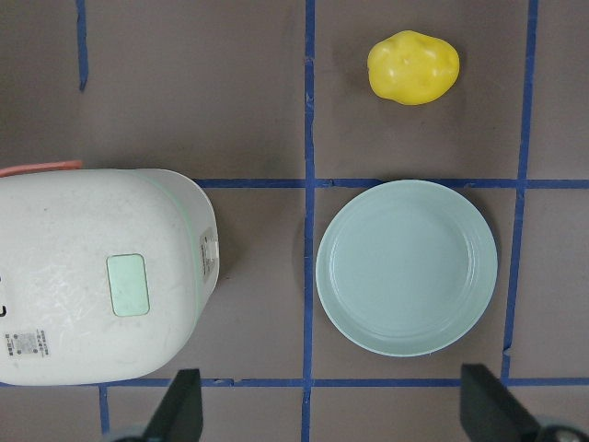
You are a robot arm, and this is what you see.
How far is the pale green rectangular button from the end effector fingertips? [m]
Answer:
0.198 m
